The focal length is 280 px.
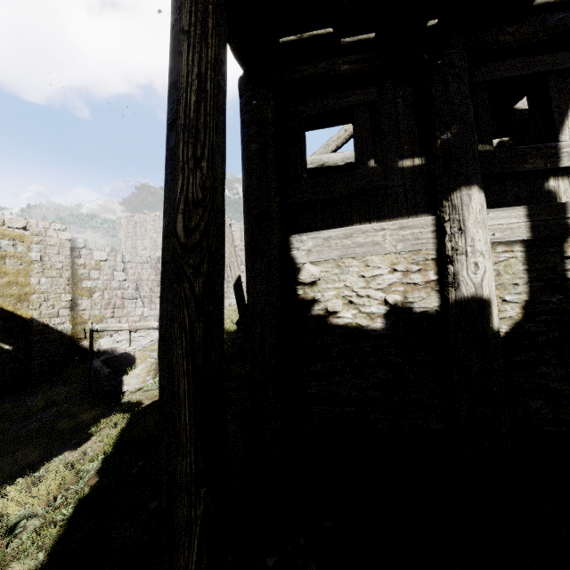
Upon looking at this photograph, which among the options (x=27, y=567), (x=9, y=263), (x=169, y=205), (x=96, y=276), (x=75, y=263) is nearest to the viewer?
(x=169, y=205)

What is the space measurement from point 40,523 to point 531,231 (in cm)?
729

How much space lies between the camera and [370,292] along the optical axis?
383 cm

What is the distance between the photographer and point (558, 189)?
139 inches

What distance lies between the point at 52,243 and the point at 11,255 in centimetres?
137

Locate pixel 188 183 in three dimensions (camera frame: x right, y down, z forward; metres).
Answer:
(-0.64, -0.67, 1.88)

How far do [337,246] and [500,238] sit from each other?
1985mm

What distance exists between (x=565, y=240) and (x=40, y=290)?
1562 centimetres

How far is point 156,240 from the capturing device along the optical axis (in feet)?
104

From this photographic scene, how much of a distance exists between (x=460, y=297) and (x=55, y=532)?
5736 mm

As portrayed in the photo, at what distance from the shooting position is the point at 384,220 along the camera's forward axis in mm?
3797

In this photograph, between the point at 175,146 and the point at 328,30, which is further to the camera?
the point at 328,30

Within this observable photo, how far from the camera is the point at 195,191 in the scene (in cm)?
189

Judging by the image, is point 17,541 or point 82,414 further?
point 82,414

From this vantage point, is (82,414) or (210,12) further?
(82,414)

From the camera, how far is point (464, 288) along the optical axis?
3.36m

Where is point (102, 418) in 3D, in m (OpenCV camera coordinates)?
(-4.54, 3.32, 7.11)

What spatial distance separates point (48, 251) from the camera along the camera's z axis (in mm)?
11805

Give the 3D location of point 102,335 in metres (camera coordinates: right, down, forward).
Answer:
(-8.95, 2.47, 14.01)

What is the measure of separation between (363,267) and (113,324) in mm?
8573

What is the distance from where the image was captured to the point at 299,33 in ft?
12.4

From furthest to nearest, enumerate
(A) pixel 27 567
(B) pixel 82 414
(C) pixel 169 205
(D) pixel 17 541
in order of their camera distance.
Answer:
(B) pixel 82 414 > (D) pixel 17 541 > (A) pixel 27 567 > (C) pixel 169 205

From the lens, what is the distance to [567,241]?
3.49 metres
